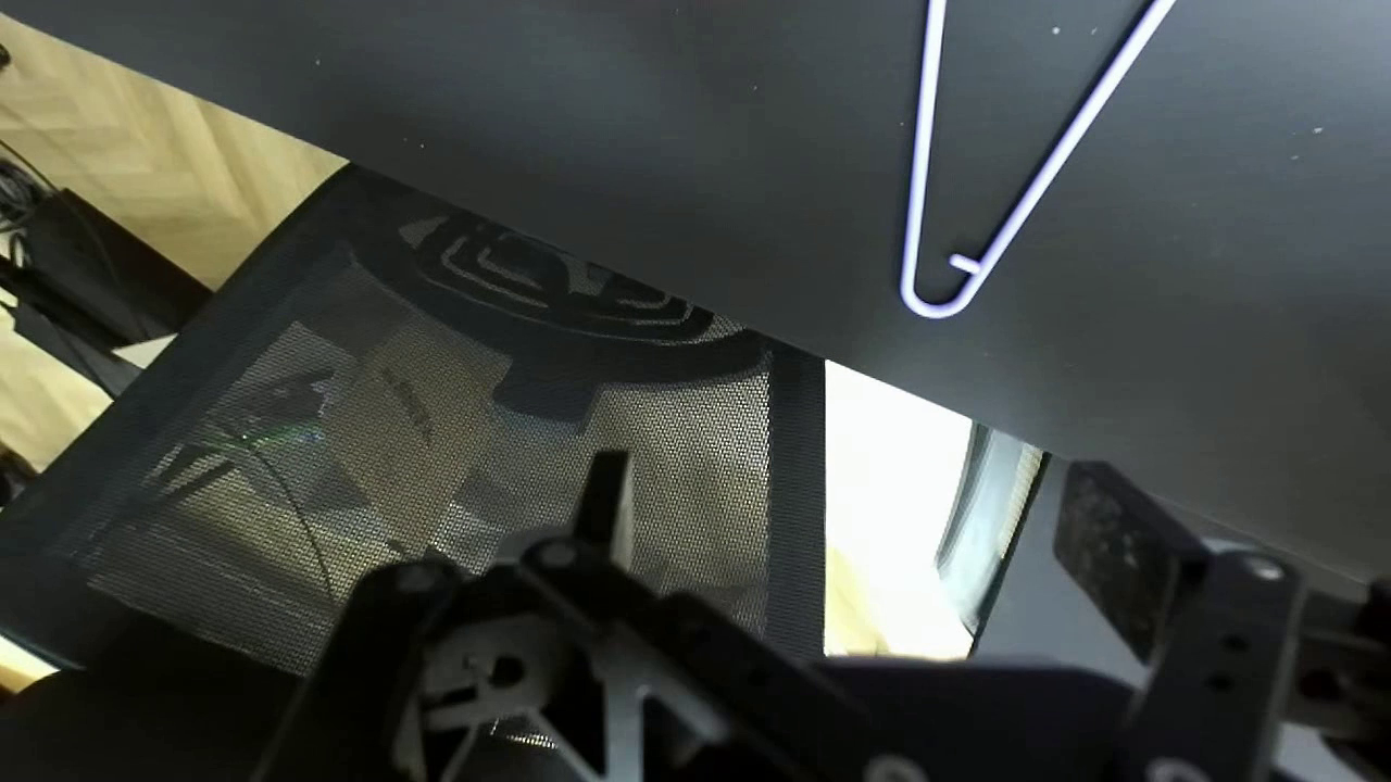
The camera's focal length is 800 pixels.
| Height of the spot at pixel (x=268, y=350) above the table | 2.3 centimetres |
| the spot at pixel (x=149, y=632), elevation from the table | 21.1 centimetres |
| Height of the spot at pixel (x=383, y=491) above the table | 7.0 centimetres |
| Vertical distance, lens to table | 39.5 centimetres |
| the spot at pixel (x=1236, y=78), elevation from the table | 0.0 centimetres |
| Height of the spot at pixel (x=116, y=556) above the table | 18.2 centimetres |
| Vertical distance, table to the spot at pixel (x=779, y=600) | 9.4 centimetres |
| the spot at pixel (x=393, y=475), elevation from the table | 5.6 centimetres |
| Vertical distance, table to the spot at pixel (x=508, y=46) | 0.0 centimetres |
